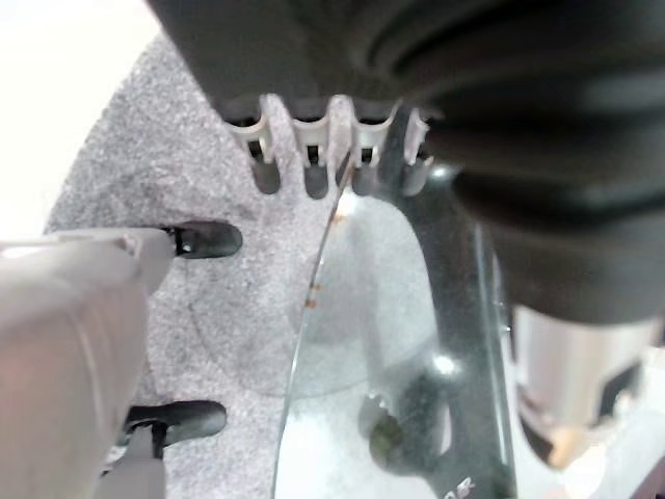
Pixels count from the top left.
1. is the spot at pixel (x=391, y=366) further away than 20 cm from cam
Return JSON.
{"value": true}
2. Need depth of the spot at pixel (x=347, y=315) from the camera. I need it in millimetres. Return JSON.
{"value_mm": 334}
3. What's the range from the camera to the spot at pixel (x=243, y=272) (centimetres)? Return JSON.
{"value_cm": 64.9}
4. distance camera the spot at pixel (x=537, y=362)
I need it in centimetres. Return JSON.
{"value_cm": 6.0}
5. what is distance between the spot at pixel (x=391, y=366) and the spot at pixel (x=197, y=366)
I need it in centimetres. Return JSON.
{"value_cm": 43.5}
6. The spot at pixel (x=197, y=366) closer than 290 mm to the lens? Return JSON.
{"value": false}
